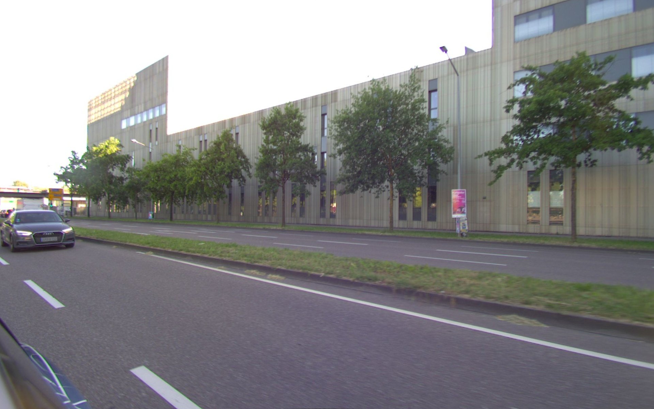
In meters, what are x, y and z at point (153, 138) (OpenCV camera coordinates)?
(-30.66, -11.35, 59.68)

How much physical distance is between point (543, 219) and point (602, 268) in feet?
53.8

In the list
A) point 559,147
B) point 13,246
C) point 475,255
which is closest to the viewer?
point 475,255

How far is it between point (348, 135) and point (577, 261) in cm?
1357

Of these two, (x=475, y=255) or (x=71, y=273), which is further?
(x=475, y=255)

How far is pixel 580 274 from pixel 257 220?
36.9 m

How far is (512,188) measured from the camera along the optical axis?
24418mm

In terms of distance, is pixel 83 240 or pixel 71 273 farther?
pixel 83 240

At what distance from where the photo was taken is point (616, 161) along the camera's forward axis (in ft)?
68.7

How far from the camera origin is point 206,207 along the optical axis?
4866 centimetres

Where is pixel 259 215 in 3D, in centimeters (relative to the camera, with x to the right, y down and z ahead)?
(-822, 131, 4141)

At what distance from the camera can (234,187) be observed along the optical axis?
44.7 meters

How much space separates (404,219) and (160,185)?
1091 inches

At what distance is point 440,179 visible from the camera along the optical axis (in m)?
22.7

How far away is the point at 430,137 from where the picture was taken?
69.5ft

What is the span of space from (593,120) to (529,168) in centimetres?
829

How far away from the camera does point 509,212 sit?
24.5 metres

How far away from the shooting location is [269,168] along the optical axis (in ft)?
95.5

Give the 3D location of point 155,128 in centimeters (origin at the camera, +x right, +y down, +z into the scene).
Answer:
(-3011, -1291, 5923)

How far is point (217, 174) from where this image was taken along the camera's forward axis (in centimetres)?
3466

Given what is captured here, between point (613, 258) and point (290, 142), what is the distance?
23.6m

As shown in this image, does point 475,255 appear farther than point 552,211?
No

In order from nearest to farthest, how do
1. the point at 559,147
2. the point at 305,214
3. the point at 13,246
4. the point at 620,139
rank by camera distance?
the point at 13,246
the point at 620,139
the point at 559,147
the point at 305,214
